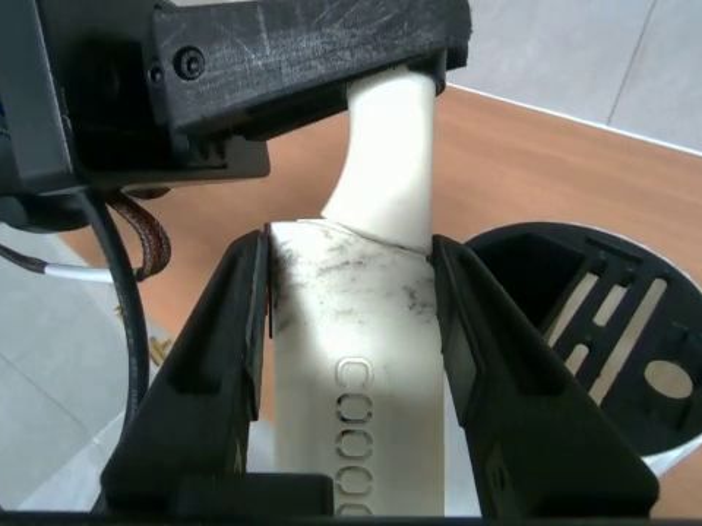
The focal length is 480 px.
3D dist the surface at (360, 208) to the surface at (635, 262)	9.1 in
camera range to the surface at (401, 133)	4.9 in
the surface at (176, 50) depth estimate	4.5 in
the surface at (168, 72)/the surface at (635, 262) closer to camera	The surface at (168, 72)
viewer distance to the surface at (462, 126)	30.0 in
